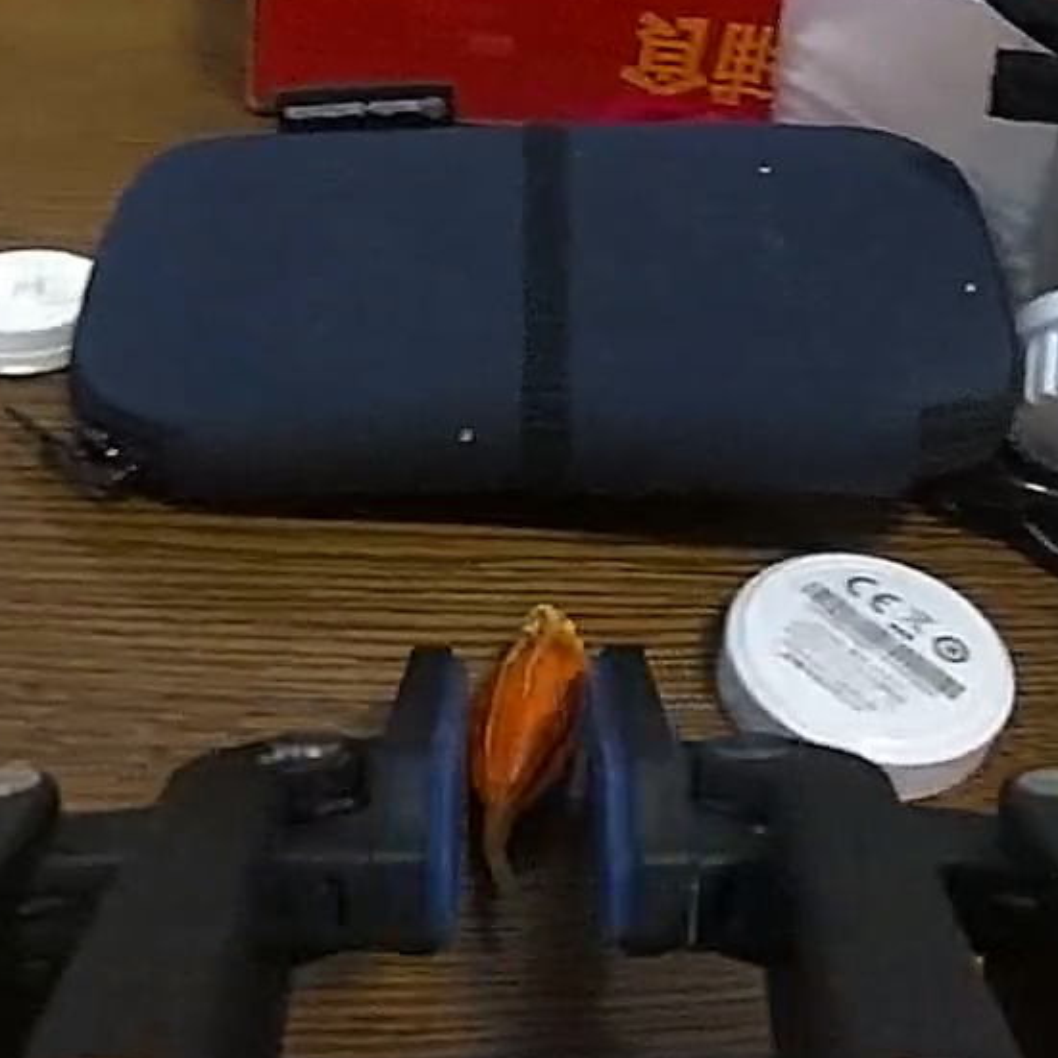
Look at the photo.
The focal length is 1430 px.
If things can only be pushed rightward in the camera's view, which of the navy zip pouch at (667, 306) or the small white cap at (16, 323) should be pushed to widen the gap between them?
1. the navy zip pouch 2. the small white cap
1
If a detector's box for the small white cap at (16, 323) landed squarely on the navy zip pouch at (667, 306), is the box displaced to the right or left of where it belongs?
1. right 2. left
1
